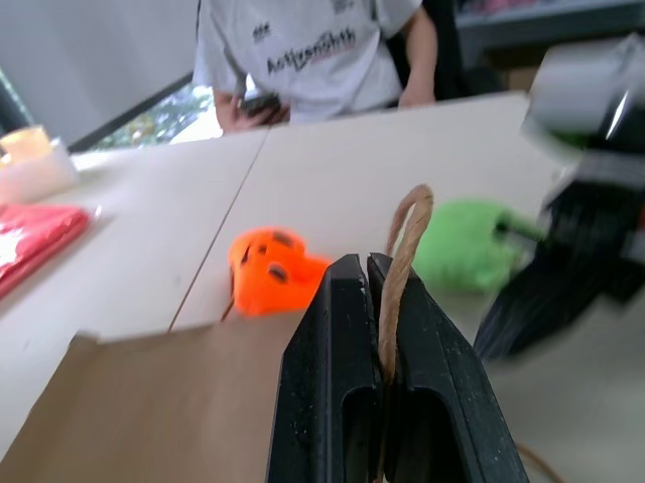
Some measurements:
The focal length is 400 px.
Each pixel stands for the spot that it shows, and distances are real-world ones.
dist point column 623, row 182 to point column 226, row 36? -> 86.2 centimeters.
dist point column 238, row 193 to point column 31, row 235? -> 23.8 centimeters.
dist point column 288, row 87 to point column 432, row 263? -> 70.2 centimeters.
